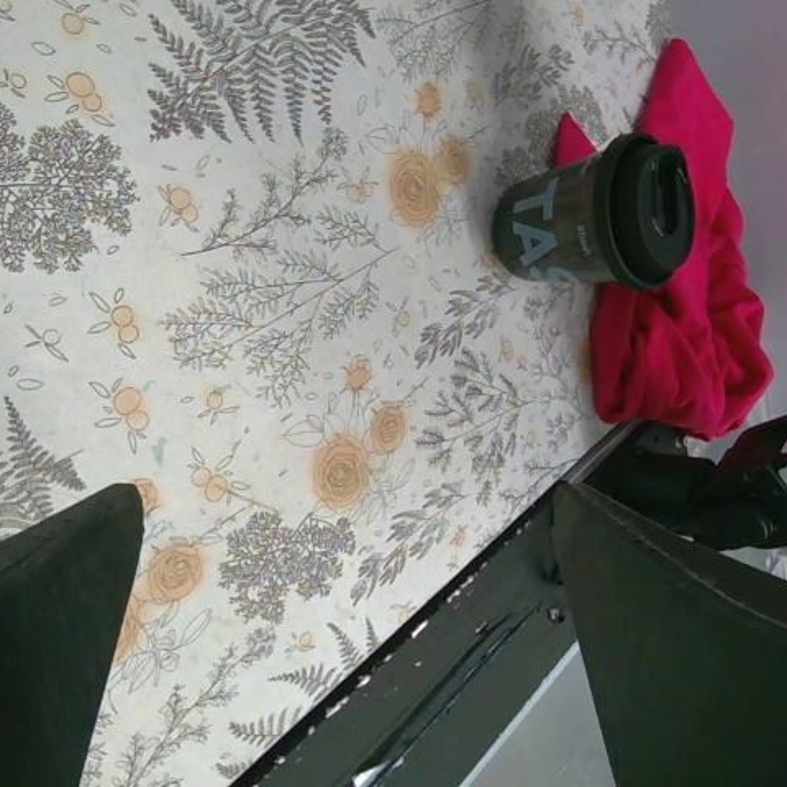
**Question:** To lose sight of the black cup as quickly as possible by panning, which way should the camera go, right or left?
A. right
B. left
**Answer:** B.

**Question:** To bring the pink cloth at (677, 359) to the middle of the view, should the viewport pan right or left?
A. right
B. left
**Answer:** A.

**Question:** Should a rope on the black cup be pulled leftwards to centre it in the frame?
A. yes
B. no
**Answer:** A.

